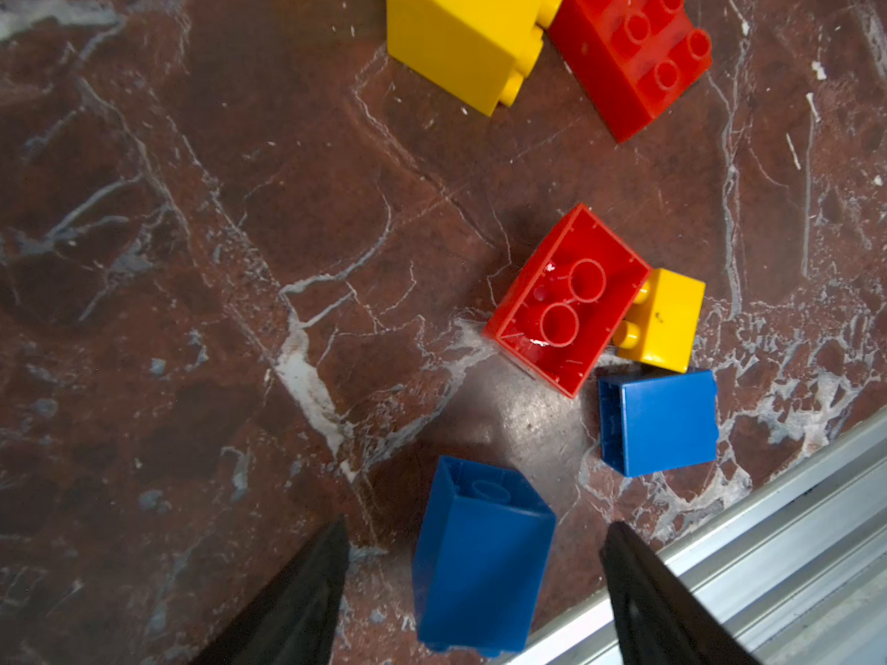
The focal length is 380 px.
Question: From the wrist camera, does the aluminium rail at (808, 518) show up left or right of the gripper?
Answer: Right

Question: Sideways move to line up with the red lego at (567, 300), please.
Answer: 3.1 centimeters right

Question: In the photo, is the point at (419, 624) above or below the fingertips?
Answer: Below

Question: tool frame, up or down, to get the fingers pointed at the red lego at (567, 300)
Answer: Up

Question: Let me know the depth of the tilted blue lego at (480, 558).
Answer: 10.4 centimeters

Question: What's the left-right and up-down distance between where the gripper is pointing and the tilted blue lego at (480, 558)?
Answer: 0.2 centimeters right and 1.2 centimeters down

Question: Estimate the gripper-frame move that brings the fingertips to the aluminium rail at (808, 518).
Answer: 15.2 centimeters right, 5.9 centimeters down and 5.2 centimeters forward

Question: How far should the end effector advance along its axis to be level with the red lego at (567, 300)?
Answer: 4.9 centimeters

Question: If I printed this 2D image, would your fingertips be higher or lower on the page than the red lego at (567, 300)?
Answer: Lower

